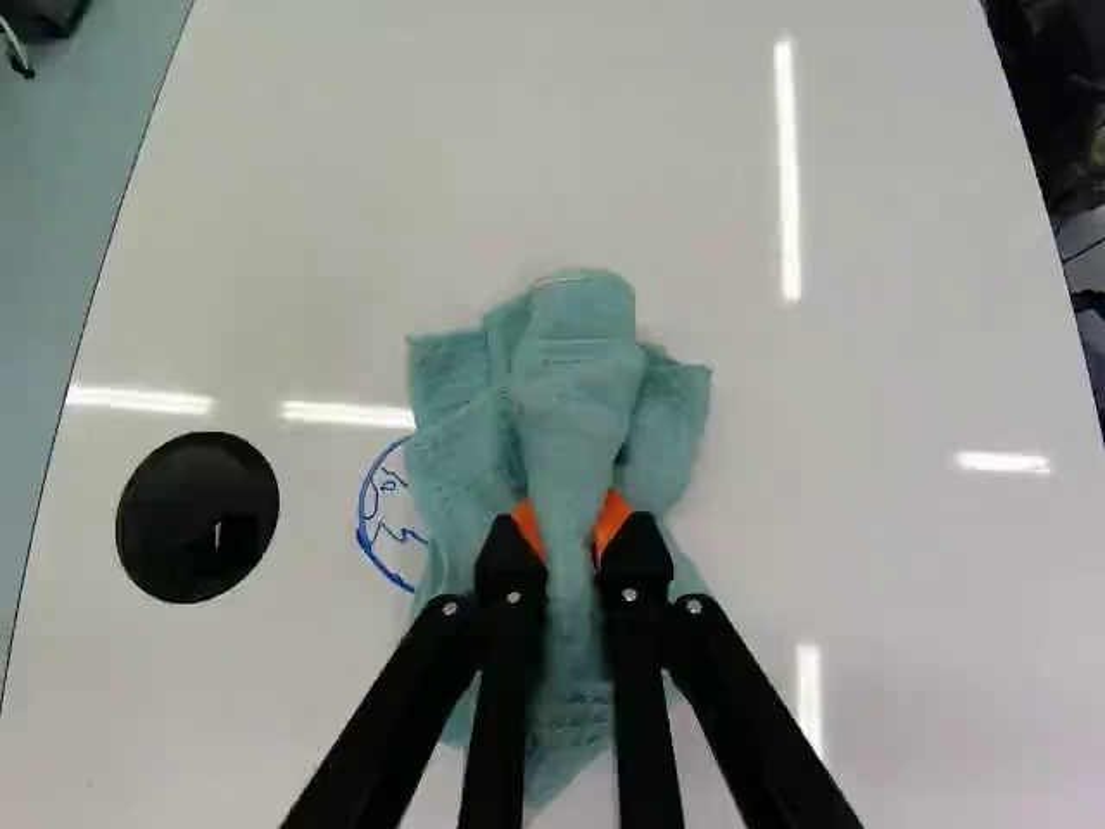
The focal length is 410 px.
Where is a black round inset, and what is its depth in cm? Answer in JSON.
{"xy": [197, 513], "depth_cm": 21.2}
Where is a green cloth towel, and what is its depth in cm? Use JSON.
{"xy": [543, 405], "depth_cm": 15.3}
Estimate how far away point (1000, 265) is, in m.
0.244
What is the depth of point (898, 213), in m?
0.250
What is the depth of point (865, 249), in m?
0.245
